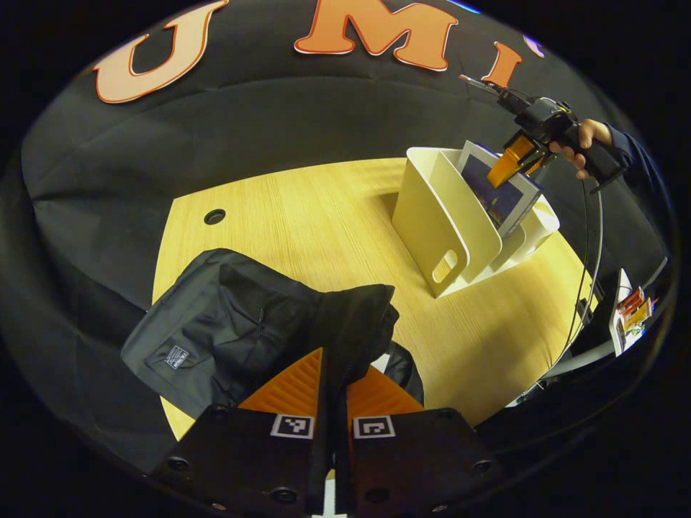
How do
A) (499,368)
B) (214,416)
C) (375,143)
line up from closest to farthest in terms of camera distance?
1. (214,416)
2. (499,368)
3. (375,143)

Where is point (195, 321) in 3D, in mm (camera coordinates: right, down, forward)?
(-233, 111, 292)

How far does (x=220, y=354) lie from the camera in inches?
10.76

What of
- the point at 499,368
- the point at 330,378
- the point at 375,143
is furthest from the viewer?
the point at 375,143

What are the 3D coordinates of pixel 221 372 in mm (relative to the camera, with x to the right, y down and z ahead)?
(-175, 185, 258)

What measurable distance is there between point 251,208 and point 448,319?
578mm

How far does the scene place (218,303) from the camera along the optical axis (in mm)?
320

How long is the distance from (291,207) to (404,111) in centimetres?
48.1

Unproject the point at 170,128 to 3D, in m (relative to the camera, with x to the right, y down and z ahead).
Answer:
(-0.407, -0.362, 0.342)

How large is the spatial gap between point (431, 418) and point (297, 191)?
663mm

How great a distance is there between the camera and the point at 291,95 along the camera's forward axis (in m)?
0.410

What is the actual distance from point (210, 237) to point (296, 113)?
43.3 centimetres

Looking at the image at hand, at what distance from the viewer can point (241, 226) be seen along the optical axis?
0.548 m

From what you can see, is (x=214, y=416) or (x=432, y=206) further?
(x=432, y=206)

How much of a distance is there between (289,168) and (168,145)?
377 mm

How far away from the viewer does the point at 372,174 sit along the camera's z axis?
2.255ft

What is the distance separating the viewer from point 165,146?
380 millimetres

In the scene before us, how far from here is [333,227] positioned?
550mm

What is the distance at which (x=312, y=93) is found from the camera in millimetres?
422

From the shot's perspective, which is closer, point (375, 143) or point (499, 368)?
point (499, 368)

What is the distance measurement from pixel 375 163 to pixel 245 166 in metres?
0.425

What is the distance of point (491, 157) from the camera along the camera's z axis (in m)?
0.324

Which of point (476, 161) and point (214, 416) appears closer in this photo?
point (214, 416)
